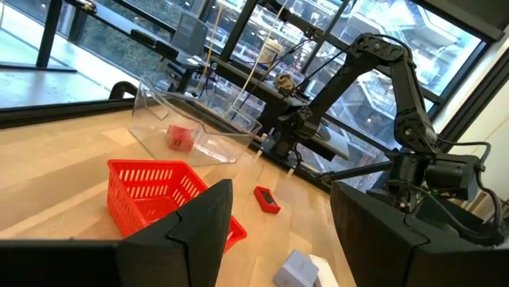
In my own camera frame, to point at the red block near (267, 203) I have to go down.
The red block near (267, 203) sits 501 mm from the camera.
